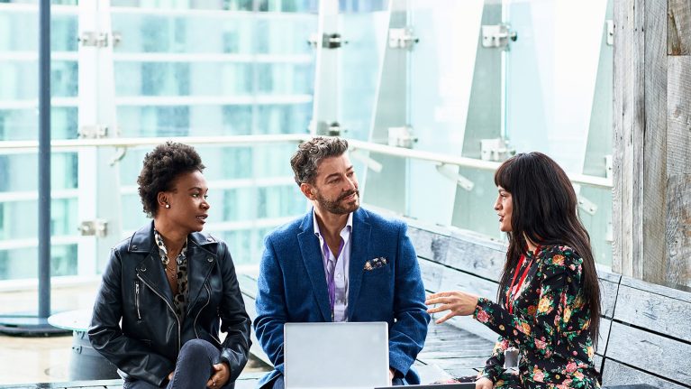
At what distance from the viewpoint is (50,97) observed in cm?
596

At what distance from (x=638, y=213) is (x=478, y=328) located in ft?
3.65

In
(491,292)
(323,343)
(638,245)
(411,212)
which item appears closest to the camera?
(323,343)

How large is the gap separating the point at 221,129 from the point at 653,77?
407cm

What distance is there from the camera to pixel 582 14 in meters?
4.64

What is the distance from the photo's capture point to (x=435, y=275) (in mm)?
5160

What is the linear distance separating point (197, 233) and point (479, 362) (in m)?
1.38

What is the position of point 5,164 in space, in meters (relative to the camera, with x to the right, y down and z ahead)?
(-2.05, -0.18, 6.71)

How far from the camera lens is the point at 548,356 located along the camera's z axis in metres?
2.90

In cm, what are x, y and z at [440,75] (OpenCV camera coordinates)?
(50, -63, 592)

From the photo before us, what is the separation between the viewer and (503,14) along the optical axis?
5.25 m

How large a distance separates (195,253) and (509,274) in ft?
3.06

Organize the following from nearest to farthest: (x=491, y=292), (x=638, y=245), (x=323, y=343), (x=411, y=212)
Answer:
(x=323, y=343)
(x=638, y=245)
(x=491, y=292)
(x=411, y=212)

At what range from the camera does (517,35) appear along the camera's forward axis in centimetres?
516

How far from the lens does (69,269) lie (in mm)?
6934

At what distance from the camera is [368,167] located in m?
6.77

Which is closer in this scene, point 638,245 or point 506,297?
point 506,297

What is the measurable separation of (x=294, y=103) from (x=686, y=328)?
4.48 meters

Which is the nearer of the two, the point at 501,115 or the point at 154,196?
the point at 154,196

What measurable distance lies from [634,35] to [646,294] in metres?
0.89

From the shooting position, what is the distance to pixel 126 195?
7.05m

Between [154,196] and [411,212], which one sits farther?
[411,212]

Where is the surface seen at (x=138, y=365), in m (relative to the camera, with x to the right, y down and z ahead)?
(-0.60, 0.49, 3.20)
